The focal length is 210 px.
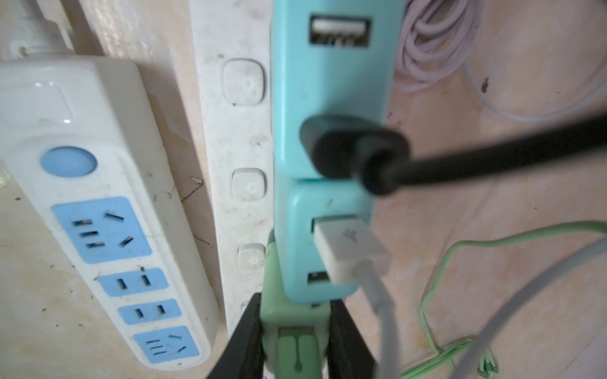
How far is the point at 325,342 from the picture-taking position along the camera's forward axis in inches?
2.89

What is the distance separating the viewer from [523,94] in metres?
0.131

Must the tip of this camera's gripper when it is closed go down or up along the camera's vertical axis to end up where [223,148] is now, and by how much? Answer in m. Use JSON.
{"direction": "up", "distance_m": 0.063}

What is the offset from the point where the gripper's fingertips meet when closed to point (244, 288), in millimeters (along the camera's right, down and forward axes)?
(-29, 10, 33)

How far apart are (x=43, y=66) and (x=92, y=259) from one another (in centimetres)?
8.5

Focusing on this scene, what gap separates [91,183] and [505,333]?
16.18 inches

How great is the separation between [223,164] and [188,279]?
79 mm

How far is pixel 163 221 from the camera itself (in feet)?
0.357

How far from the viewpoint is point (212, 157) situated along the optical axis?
0.305 ft

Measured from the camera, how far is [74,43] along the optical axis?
0.095 metres

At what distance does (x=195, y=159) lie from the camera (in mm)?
123

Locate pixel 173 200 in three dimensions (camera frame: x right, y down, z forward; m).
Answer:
(-0.067, 0.011, 0.118)

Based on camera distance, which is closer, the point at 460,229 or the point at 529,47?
the point at 529,47

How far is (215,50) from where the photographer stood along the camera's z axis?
0.077 meters

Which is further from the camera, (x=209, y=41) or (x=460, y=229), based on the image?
(x=460, y=229)

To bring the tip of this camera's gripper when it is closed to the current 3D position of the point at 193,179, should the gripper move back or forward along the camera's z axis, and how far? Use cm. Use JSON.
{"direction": "forward", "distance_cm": 3.3}

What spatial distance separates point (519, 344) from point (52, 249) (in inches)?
19.09

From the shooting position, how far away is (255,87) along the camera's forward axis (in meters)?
0.082

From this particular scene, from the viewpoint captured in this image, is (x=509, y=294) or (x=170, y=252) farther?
(x=509, y=294)

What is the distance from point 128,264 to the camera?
0.113 metres

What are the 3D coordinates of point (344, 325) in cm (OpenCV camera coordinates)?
(1.6, 4.4, 6.8)

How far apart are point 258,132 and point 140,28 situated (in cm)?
7.0

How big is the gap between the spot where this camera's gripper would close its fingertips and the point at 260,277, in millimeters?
36

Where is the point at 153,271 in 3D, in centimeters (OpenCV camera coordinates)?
(-7.7, 4.7, 11.6)

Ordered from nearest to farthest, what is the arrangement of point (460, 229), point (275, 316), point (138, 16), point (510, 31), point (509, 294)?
point (275, 316) → point (138, 16) → point (510, 31) → point (460, 229) → point (509, 294)

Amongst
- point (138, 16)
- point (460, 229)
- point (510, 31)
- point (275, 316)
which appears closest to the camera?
point (275, 316)
